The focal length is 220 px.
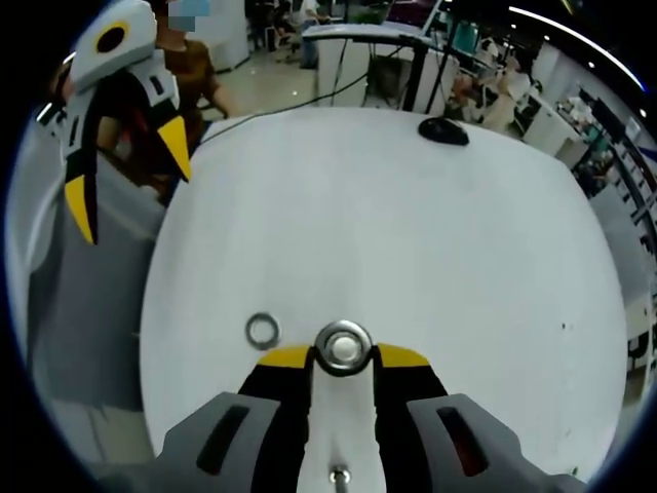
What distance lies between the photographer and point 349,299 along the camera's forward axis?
206mm

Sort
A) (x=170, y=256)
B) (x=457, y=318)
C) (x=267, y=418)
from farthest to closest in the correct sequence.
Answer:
(x=170, y=256) → (x=457, y=318) → (x=267, y=418)

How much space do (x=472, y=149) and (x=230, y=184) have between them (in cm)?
45.0

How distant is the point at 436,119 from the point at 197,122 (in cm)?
74.4

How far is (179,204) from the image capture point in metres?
0.256

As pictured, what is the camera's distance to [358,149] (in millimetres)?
312

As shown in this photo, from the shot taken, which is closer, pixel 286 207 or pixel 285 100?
pixel 286 207

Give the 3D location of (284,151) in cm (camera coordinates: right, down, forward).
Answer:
(-7.9, -15.3, 30.5)

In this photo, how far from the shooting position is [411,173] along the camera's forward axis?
292 millimetres

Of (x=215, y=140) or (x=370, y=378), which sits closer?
(x=370, y=378)

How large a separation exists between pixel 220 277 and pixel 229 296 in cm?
2.5

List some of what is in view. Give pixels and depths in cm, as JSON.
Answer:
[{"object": "washer", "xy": [343, 348], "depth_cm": 12.7}]

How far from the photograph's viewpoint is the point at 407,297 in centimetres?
20.8

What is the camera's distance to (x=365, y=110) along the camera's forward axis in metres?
0.379

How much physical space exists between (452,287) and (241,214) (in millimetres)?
261

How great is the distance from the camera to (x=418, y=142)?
13.16 inches

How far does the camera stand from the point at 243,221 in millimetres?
244

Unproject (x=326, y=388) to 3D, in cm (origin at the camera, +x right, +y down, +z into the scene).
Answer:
(-0.8, 12.3, 16.6)
